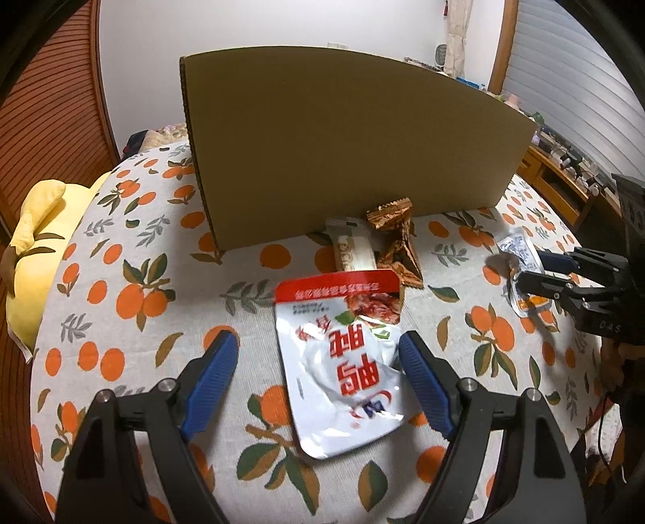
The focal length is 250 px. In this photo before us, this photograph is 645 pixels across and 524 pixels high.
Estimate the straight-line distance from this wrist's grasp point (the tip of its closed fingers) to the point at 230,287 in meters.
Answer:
0.06

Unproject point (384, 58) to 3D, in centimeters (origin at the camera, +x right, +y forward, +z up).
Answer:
(3.1, 8.5, 10.1)

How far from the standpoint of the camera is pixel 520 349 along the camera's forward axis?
12.7 centimetres

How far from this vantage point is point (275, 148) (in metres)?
0.11

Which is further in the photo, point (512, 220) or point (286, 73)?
point (512, 220)

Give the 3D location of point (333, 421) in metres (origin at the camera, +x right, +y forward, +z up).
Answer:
(0.006, 0.093, -0.067)

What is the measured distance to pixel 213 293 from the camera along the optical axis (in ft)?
0.45

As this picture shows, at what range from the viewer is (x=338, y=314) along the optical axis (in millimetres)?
120

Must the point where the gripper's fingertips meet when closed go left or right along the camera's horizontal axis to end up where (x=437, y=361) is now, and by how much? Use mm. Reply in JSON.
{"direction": "right", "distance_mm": 47}

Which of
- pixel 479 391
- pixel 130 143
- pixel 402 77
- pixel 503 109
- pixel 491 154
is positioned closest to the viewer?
pixel 479 391

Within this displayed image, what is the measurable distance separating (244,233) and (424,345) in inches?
4.80

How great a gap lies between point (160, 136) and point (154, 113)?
105.2cm

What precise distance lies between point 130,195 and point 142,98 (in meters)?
1.93

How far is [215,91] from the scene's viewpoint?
79 mm

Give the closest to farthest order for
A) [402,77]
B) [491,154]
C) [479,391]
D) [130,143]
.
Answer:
[479,391]
[402,77]
[491,154]
[130,143]

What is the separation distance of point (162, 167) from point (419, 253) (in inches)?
11.25

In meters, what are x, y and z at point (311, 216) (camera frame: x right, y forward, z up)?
(-0.006, 0.161, 0.034)

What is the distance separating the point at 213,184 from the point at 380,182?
0.345 feet

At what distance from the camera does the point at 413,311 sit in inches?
5.60

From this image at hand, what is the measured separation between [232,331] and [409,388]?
9.5 cm

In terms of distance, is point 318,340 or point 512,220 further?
point 512,220

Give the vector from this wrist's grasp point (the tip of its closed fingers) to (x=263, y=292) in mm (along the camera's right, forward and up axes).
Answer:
(-33, 11, 20)

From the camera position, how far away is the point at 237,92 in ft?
0.27

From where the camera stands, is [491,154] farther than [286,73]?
Yes

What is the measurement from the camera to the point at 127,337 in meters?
0.11

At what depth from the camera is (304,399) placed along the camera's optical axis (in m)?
0.10

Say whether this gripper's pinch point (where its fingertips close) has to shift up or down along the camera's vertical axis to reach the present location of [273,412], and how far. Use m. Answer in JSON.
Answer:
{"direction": "down", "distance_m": 0.032}
